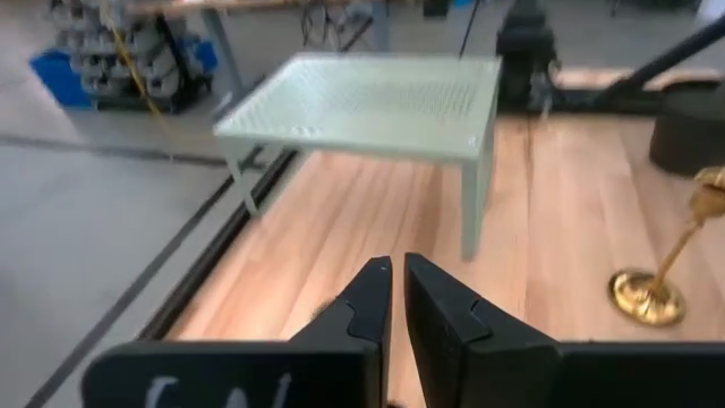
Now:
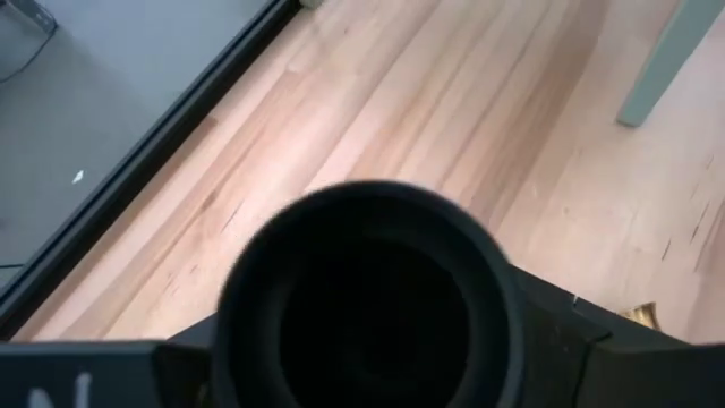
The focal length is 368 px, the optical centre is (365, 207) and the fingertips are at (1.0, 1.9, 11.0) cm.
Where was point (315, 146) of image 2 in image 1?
[280, 306]
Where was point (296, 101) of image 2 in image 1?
[258, 281]
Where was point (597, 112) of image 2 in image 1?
[450, 257]
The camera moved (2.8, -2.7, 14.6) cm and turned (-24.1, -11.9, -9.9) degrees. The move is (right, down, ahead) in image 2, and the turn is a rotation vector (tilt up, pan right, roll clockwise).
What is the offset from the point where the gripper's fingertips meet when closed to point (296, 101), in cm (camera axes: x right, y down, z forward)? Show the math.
Match in image 1: (258, 281)
Lens distortion: small
Corrected for the turn = (258, 281) rotated by (24.1, 11.9, 9.9) degrees = (340, 112)
Parallax in x = 340 - 296 = 44 px
Pixels from centre = 340 - 365 = -25 px
Depth = (focal length * move right - pixels from centre * move ahead) / parallax = (368 * 2.8 - (-25) * 14.6) / 44 = (1030.4 - (-365)) / 44 = 1395.4 / 44 = 31.7 cm
Right of the camera = (x - centre x) * depth / focal length = (296 - 365) * 31.7 / 368 = -5.9 cm
Down from the camera = (y - centre y) * depth / focal length = (101 - 207) * 31.7 / 368 = -9.1 cm
Offset = (right, down, depth) - fingertips = (-5.9, -9.1, 31.7) - (1.0, 1.9, 11.0) = (-6.9, -11.0, 20.7) cm
Between the fingers? no
